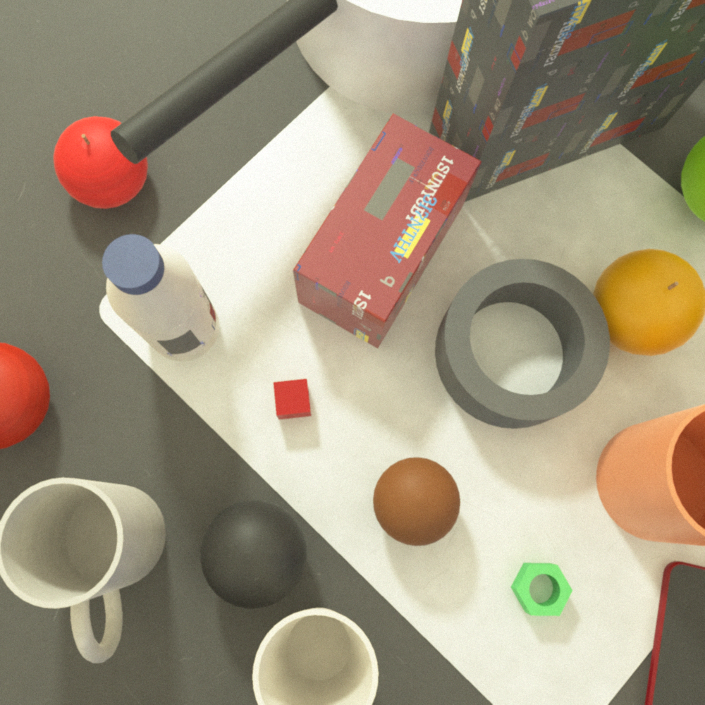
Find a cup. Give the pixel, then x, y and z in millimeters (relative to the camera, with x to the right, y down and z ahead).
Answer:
(315, 662), at (-24, 202, 485)

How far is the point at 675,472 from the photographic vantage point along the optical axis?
0.516 meters

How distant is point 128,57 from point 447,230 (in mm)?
284

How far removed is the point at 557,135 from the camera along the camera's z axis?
0.503 m

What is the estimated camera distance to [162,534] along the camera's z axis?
0.494 meters

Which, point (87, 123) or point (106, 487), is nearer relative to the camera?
point (106, 487)

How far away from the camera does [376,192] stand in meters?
0.478

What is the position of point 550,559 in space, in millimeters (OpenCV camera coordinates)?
(135, 141, 506)

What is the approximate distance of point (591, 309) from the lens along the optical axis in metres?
0.494

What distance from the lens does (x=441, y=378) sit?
0.526 metres

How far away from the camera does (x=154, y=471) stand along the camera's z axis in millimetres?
512

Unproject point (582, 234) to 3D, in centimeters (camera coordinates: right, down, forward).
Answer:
(17.2, -8.8, 55.6)

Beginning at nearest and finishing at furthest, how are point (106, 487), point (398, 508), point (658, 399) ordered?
1. point (106, 487)
2. point (398, 508)
3. point (658, 399)

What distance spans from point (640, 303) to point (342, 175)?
0.766ft

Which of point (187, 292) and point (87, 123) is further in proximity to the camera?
point (87, 123)

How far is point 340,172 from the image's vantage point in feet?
1.844

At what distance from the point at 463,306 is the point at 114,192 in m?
0.252

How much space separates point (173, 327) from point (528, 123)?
25.3 centimetres

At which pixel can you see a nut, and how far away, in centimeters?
(557, 593), 49.0 centimeters
